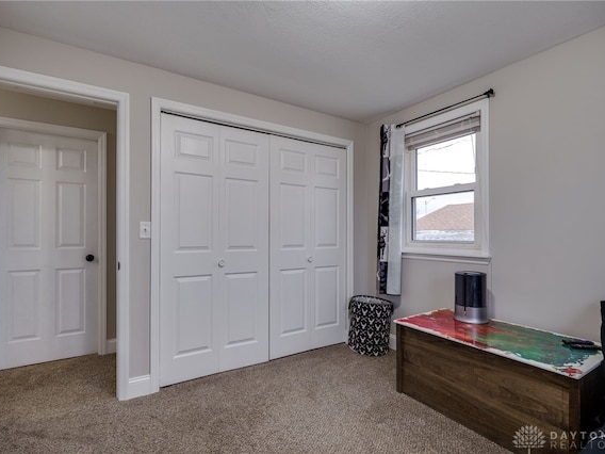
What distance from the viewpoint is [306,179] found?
2.97 meters

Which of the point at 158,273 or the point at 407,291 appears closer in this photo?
the point at 158,273

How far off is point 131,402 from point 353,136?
9.77 ft

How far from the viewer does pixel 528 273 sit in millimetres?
2126

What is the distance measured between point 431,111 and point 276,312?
7.33ft

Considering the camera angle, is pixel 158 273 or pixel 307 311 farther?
pixel 307 311

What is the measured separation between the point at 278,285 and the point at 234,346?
63cm

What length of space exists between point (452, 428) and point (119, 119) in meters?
2.86

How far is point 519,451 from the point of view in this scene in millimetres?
1619

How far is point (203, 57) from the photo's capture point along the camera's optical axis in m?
2.07

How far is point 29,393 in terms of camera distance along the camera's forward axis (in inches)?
81.8

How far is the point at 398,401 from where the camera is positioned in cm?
211

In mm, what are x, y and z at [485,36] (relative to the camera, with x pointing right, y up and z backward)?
(1083, 1131, -1886)

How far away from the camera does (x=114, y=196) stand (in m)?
2.90

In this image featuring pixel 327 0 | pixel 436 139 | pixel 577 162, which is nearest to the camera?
pixel 327 0

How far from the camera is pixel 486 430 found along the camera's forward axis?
176 cm

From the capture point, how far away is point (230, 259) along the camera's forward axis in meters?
2.54

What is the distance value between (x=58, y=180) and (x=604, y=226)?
398cm

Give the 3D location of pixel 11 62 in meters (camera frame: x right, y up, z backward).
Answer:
(-1.71, 0.97, -1.75)

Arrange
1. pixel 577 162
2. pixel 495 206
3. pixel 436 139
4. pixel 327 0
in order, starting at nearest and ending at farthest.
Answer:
1. pixel 327 0
2. pixel 577 162
3. pixel 495 206
4. pixel 436 139

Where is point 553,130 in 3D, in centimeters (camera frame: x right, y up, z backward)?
(158, 61, -202)

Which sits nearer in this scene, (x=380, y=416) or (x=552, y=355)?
(x=552, y=355)

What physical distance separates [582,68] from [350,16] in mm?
1422
